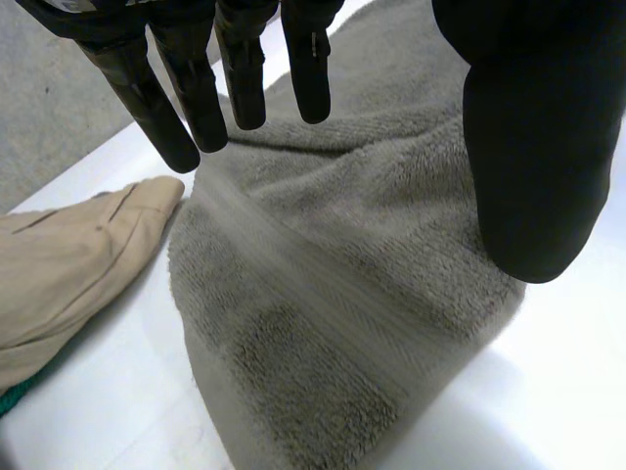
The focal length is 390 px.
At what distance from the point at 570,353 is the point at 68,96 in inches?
26.69

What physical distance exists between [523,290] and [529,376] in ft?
0.116

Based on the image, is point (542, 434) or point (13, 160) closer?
point (542, 434)

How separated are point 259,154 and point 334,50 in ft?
0.651

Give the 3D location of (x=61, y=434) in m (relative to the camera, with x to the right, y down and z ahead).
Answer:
(-0.146, 0.113, 0.219)

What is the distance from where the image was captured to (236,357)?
188mm

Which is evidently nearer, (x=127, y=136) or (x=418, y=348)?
(x=418, y=348)

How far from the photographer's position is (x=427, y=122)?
0.216m

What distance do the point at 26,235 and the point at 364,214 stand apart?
0.980 feet

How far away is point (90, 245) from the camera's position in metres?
0.270

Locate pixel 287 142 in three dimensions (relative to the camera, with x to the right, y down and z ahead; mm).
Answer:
(-20, -73, 292)

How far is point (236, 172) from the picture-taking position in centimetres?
30.4

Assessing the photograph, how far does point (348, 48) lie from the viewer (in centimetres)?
41.0

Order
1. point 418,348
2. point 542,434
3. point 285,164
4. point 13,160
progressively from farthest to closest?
point 13,160
point 285,164
point 418,348
point 542,434

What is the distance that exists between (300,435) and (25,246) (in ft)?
0.847

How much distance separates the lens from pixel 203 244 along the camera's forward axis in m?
0.250

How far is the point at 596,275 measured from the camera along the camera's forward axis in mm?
152

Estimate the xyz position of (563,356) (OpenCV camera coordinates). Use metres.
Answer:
(0.091, 0.043, 0.138)

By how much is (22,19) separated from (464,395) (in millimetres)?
672

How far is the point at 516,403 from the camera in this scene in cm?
13.5

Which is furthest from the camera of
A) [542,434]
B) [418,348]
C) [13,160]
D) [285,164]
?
[13,160]

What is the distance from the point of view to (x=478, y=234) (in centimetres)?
17.9
